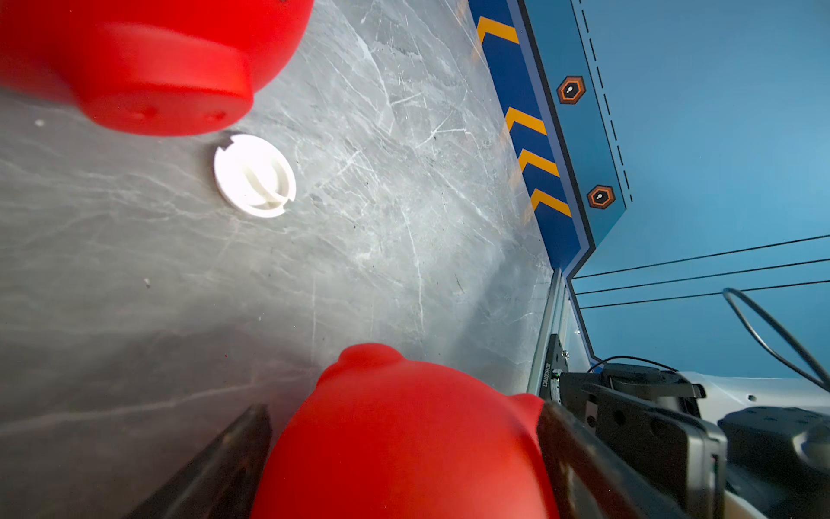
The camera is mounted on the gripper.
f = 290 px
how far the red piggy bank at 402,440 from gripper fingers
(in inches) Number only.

0.9

